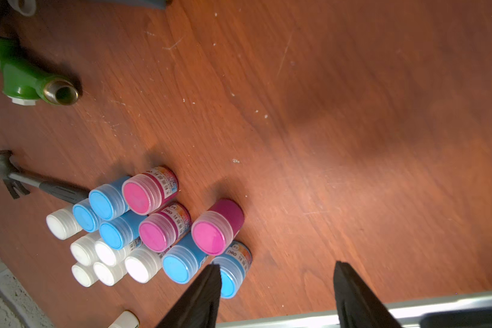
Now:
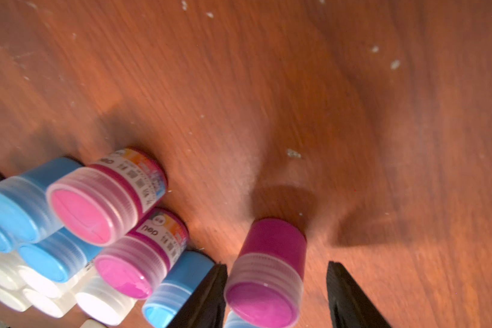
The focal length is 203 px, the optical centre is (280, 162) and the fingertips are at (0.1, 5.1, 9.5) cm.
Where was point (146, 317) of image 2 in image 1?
[166, 270]
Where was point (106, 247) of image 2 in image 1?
[145, 219]
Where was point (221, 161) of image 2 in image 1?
[203, 169]
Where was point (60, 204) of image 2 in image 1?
[128, 191]
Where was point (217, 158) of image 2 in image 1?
[201, 167]
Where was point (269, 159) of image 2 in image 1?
[225, 165]
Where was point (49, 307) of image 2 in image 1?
[106, 277]
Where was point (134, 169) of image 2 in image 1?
[161, 175]
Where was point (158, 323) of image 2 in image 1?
[173, 273]
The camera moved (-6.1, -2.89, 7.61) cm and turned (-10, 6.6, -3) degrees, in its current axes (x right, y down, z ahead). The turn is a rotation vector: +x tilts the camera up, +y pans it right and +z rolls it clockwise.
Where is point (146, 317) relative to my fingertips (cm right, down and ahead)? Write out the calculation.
Same point in image 1: (166, 270)
Lens distortion: small
Without the rotation = (166, 270) rotated by (10, -6.6, 3) degrees = (138, 228)
Shift in y = 228 - 317 = -89 px
Pixels from centre = 228 - 162 = 66 px
Depth = (focal length * move down - pixels from centre * move ahead) / shift = (203 * (-2.89) - 66 * 7.61) / (-89) = (-586.67 - 502.26) / (-89) = -1088.93 / (-89) = 12.2 cm
Right of the camera: about -8.1 cm
Down from the camera: about 8.8 cm
Offset = (right, down, depth) - fingertips = (-8.1, 8.8, 12.2) - (0.1, 5.1, 9.5) = (-8.2, 3.7, 2.7) cm
Is that point where the fingertips would close? no
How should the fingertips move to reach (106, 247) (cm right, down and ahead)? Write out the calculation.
Same point in image 1: (145, 219)
Lens distortion: small
Without the rotation = (145, 219) rotated by (10, -6.6, 3) degrees = (111, 177)
Shift in y = 177 - 247 = -70 px
Pixels from centre = 177 - 162 = 15 px
Depth = (focal length * move down - pixels from centre * move ahead) / shift = (203 * (-2.89) - 15 * 7.61) / (-70) = (-586.67 - 114.15) / (-70) = -700.82 / (-70) = 10.0 cm
Right of the camera: about -8.6 cm
Down from the camera: about 4.0 cm
Offset = (right, down, depth) - fingertips = (-8.6, 4.0, 10.0) - (0.1, 5.1, 9.5) = (-8.7, -1.1, 0.5) cm
Is that point where the fingertips would close? no
